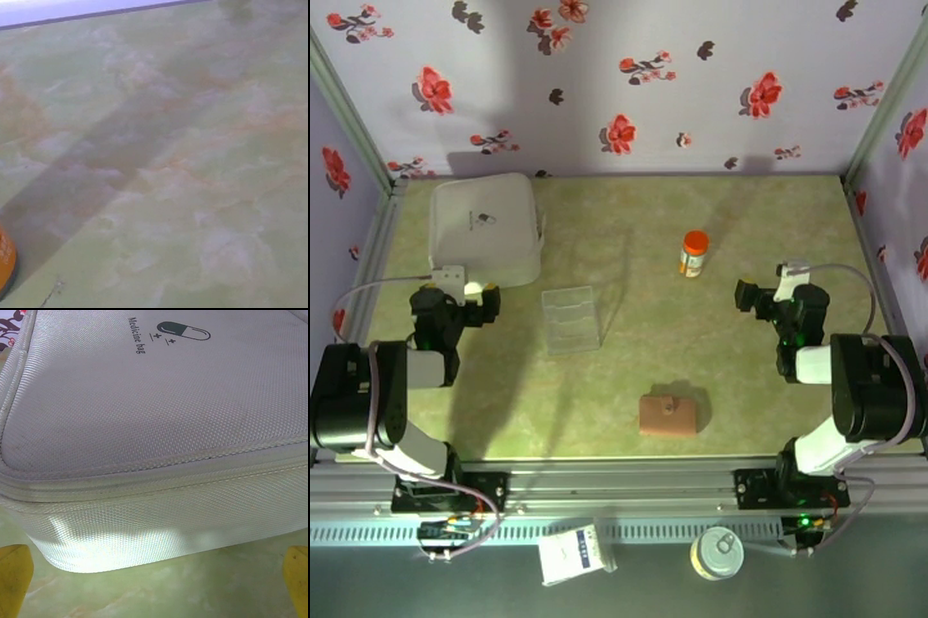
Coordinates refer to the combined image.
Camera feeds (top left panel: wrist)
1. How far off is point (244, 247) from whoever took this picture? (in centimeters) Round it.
20cm
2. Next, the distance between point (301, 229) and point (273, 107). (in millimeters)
98mm
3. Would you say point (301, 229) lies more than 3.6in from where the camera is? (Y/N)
Y
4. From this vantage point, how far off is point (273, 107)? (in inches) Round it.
11in
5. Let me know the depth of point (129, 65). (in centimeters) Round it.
36cm
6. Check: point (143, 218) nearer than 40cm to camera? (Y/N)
Y
